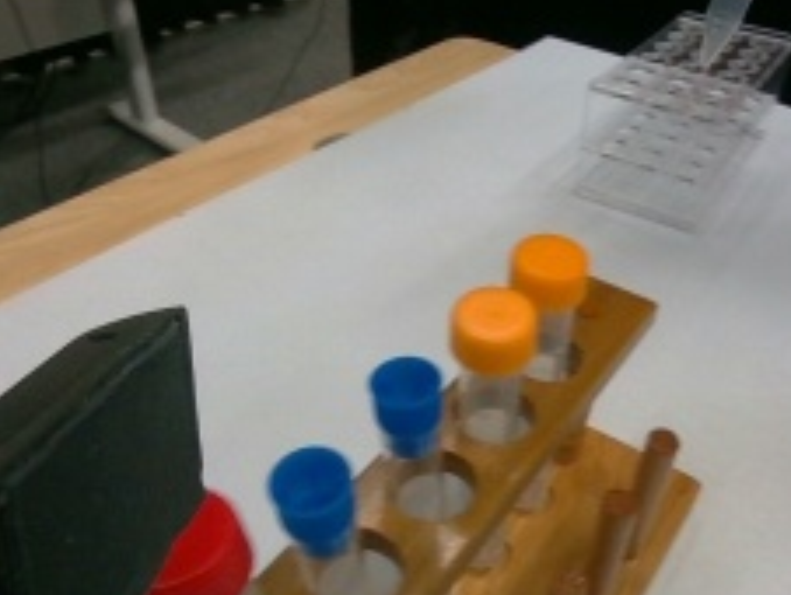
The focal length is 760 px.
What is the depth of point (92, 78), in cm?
208.6
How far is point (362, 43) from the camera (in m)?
1.614
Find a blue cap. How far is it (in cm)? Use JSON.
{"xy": [313, 488], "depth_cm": 14.6}
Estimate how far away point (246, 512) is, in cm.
28.5
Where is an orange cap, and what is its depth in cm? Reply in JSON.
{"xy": [491, 320], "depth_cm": 18.0}
